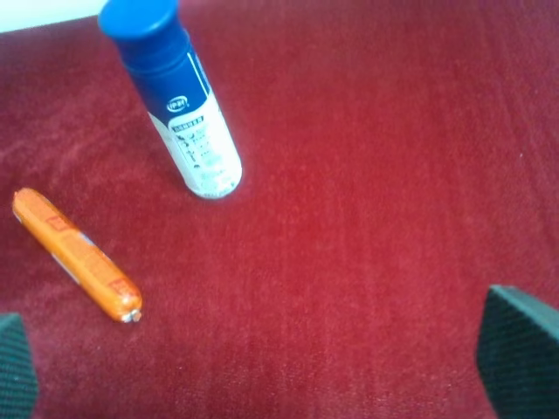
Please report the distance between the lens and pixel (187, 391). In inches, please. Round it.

approx. 15 inches

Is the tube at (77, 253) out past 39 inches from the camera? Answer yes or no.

no

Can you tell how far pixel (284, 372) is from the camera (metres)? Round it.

approx. 0.38 metres

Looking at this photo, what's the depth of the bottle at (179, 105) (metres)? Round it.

approx. 0.37 metres

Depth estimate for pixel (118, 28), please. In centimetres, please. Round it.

approx. 32 centimetres

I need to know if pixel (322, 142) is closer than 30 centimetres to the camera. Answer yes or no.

no

